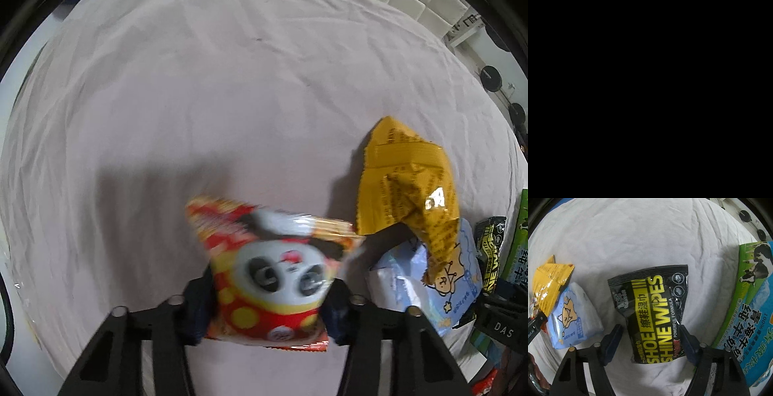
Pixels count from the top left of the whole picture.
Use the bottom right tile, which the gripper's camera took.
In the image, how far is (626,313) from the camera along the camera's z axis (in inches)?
3.73

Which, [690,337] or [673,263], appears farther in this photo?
[673,263]

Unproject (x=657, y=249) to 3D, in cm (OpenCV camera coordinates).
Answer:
(0.7, -5.8, 10.1)

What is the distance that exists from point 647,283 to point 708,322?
0.108 metres

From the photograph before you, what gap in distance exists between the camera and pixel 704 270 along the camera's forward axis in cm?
11.1

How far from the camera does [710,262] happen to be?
109 millimetres

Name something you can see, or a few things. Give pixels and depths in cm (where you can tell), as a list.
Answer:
- bag (548, 283)
- sheet (635, 236): 9.5 cm
- pack (572, 315)

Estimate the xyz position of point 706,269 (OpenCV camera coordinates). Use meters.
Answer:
(0.074, -0.039, 0.111)

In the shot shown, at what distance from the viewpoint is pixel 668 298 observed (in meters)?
0.088

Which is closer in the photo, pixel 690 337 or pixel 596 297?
pixel 690 337

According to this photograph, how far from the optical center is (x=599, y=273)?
100 mm

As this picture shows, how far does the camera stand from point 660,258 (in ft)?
0.336

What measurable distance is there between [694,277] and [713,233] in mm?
89

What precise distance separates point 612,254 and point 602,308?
0.217 feet

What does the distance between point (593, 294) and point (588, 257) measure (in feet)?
0.164

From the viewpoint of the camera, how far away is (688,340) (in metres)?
0.079

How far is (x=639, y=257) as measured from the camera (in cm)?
10.1
